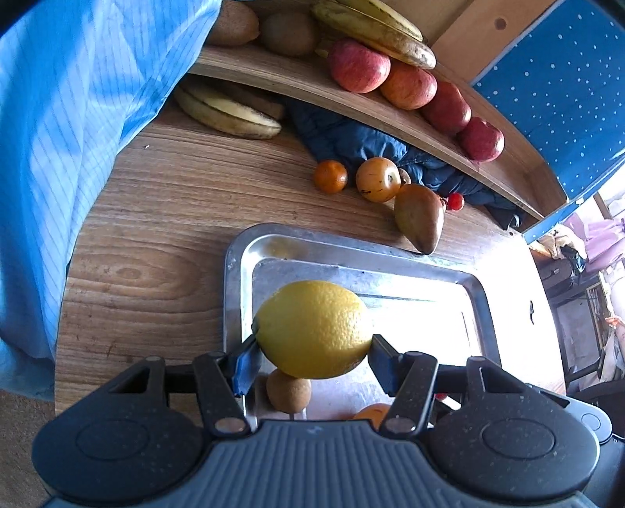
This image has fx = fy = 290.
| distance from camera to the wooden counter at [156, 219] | 18.2 centimetres |
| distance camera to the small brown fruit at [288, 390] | 15.3 centimetres |
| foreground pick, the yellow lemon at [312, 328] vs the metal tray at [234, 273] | the yellow lemon |
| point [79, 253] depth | 14.4 centimetres |
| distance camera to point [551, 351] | 37.9 centimetres |
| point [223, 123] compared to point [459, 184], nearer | point [223, 123] |
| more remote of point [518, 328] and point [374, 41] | point [518, 328] |
